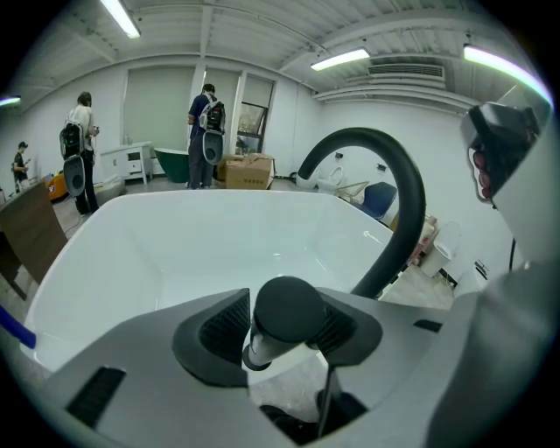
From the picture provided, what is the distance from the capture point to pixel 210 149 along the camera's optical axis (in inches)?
61.83

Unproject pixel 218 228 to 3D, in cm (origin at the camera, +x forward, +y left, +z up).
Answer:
(71.9, 33.4, -2.2)

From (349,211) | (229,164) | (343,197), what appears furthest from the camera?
(343,197)

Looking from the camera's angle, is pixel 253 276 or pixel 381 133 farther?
pixel 253 276

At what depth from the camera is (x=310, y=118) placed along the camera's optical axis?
3105mm

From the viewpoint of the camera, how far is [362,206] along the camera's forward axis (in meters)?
1.539

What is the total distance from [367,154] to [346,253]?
2.698 meters

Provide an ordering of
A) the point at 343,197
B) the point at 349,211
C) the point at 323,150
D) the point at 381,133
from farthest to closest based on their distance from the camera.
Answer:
the point at 343,197, the point at 349,211, the point at 323,150, the point at 381,133

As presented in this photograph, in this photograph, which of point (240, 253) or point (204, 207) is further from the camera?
point (240, 253)

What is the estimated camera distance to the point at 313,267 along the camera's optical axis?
1.025 metres

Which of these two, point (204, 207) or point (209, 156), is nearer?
point (204, 207)

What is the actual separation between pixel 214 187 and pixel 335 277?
7.732ft

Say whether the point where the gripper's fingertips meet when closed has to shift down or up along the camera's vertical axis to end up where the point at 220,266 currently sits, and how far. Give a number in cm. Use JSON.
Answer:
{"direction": "down", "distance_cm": 21.4}

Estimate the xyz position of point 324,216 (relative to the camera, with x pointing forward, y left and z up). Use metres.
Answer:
(1.045, -0.391, 0.070)

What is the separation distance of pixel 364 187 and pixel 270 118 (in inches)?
107.71

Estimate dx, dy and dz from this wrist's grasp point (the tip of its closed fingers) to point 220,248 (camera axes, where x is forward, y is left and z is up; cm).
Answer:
(65.4, 34.8, -8.8)

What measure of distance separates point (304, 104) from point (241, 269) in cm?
422.7

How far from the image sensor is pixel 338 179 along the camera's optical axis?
108.91 inches

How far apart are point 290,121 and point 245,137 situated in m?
1.302

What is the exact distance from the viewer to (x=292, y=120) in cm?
298.5

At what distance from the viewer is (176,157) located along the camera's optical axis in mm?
1829

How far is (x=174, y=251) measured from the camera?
623 mm

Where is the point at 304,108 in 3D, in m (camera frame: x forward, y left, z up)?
(2.876, -0.778, 3.223)

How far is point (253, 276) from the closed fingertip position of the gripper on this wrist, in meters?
0.806

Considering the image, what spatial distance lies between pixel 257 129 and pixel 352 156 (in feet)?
8.114

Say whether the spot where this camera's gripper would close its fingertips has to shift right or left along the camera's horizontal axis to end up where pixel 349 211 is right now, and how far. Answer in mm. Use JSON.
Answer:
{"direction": "right", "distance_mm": 527}

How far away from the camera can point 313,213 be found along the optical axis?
1008mm
